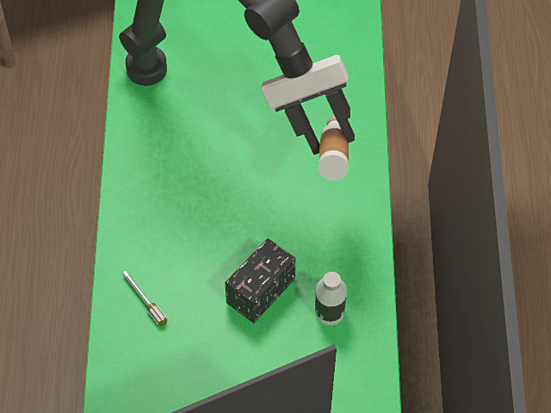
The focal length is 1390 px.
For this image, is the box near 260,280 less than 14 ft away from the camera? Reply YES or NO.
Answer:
YES
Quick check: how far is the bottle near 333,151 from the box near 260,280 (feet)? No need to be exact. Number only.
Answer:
1
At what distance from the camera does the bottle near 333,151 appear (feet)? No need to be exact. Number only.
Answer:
8
